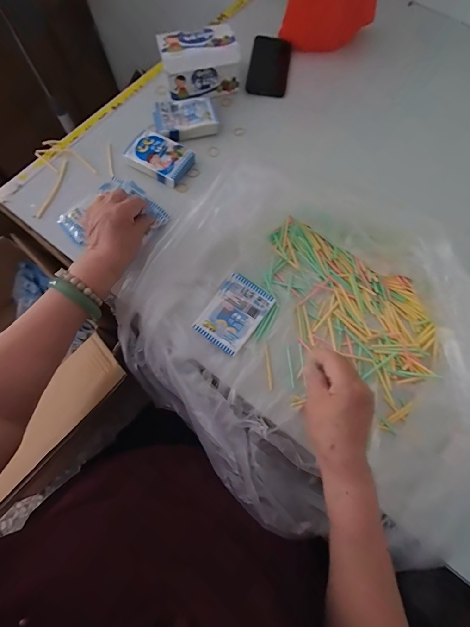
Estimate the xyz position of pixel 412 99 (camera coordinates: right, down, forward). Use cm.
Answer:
(41.1, -49.4, 72.1)

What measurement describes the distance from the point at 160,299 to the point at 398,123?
2.344 feet

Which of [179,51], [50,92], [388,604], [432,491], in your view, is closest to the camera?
[388,604]

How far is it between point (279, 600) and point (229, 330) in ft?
1.04

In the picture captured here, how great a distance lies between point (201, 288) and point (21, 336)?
0.23 m

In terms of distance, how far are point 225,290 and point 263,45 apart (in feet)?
1.79

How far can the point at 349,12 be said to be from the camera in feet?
1.88

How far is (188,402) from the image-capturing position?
0.40 m

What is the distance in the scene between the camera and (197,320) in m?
0.44

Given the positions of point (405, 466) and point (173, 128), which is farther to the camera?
point (173, 128)

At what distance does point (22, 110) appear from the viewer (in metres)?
1.00

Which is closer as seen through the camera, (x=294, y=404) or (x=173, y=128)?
(x=294, y=404)

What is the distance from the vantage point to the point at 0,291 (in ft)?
2.06

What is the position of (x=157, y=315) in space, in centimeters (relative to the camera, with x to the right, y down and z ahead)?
(-10.6, 0.3, 42.9)

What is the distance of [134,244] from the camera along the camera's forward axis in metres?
0.46

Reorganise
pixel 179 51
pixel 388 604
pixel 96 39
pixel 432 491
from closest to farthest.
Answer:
pixel 388 604, pixel 432 491, pixel 179 51, pixel 96 39

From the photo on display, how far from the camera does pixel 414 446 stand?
0.38 meters

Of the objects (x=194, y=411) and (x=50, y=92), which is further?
(x=50, y=92)

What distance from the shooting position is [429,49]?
2.310ft

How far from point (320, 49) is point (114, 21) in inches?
27.63

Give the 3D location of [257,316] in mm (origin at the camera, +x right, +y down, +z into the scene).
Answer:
(32, 5, 449)

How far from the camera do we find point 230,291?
0.46 metres

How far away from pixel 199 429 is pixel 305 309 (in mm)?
220
